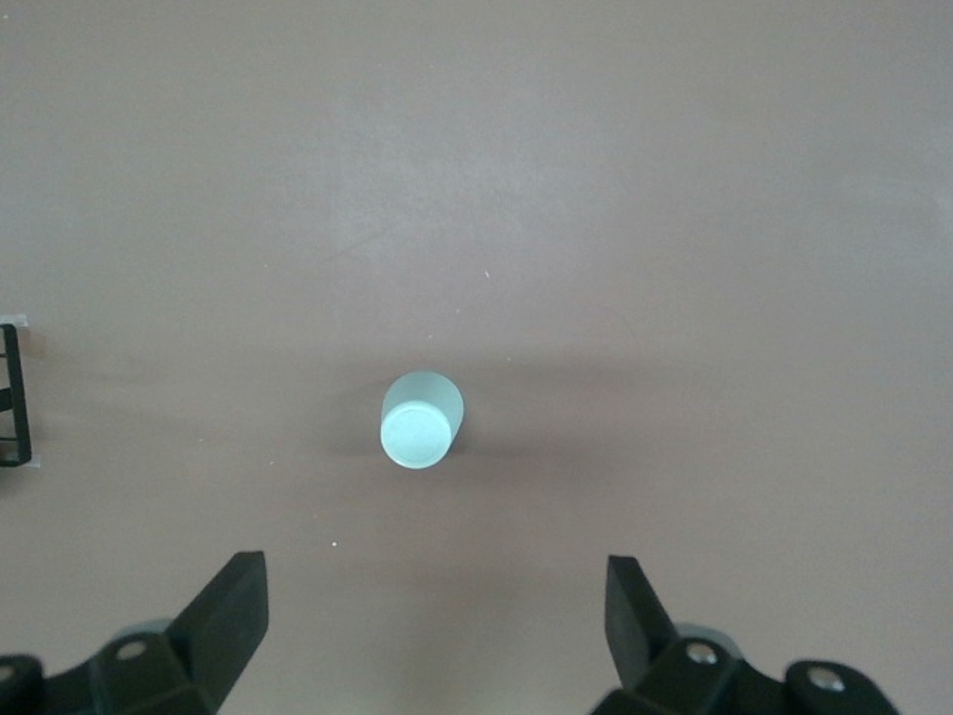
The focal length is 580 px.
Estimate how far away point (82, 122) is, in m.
0.49
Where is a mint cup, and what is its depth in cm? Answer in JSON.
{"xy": [422, 416], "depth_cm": 45.0}
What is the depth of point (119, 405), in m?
0.53
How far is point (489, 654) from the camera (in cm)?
58.7
